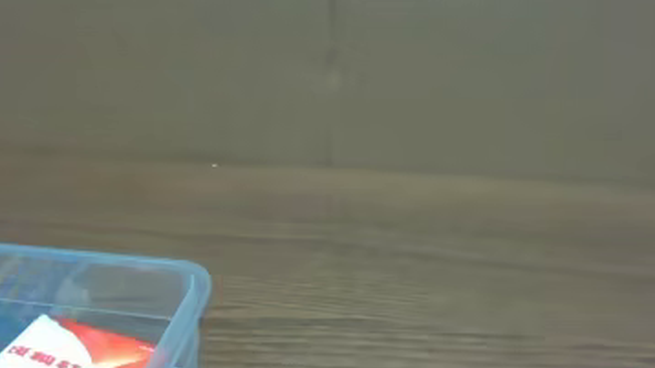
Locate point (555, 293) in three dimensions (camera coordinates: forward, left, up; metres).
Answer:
(0.437, -0.166, -0.080)

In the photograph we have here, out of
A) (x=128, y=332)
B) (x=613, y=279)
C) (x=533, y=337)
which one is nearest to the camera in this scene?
(x=128, y=332)

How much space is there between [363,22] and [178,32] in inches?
7.64

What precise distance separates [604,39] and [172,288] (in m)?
0.472

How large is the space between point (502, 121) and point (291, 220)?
239 mm

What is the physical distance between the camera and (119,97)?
658 mm

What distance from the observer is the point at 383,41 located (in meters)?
0.595

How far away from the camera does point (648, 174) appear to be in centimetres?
60.7

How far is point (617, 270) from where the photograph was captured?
464 millimetres

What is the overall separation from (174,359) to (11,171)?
509 mm

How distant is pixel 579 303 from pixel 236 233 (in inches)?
11.03

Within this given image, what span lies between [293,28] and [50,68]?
0.283 meters

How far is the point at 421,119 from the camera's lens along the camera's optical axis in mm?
620

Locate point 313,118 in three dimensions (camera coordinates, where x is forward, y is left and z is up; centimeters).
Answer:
(63.6, 1.5, 7.0)

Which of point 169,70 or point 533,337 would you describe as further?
point 169,70

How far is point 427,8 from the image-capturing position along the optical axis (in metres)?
0.577

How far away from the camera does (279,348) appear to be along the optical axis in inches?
15.20

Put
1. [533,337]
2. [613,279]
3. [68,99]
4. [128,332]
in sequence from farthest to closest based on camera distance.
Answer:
[68,99] → [613,279] → [533,337] → [128,332]

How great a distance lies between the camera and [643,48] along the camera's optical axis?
563 mm

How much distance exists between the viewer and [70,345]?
26.9 centimetres

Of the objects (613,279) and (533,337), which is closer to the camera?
(533,337)

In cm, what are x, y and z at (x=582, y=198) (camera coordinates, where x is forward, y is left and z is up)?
(57.9, -24.5, -1.4)

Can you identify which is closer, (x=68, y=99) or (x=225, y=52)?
(x=225, y=52)
